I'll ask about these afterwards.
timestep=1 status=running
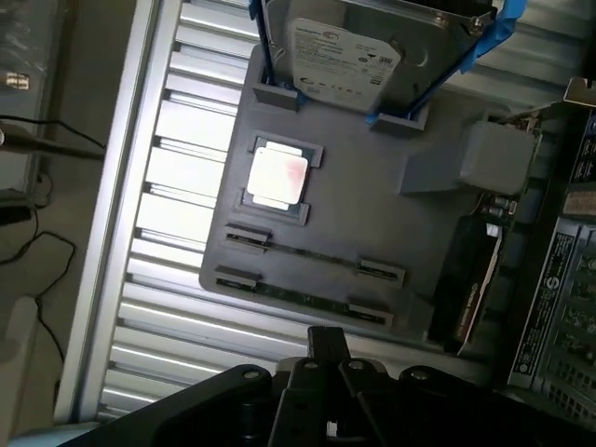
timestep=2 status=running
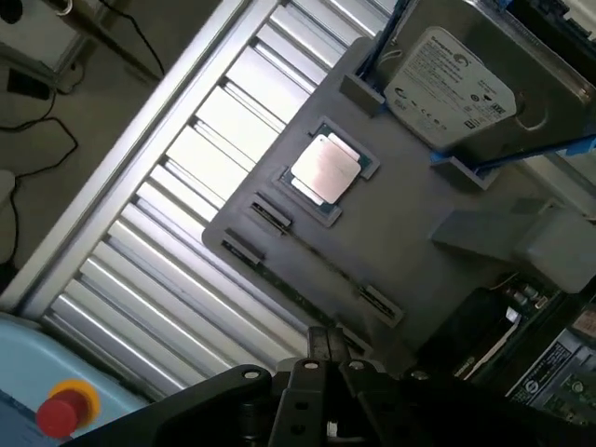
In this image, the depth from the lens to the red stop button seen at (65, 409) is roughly 248 mm.
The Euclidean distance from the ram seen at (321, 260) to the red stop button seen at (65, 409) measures 208 mm.
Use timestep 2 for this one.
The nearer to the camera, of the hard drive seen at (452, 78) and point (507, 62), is point (507, 62).
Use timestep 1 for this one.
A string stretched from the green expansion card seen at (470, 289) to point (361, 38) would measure 163 mm.
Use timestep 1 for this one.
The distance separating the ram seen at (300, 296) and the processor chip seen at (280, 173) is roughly 102 mm.
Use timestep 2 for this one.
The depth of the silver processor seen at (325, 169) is 274 mm.
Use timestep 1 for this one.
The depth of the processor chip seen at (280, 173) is 286 mm.
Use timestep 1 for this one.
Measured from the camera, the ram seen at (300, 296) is 304 mm away.
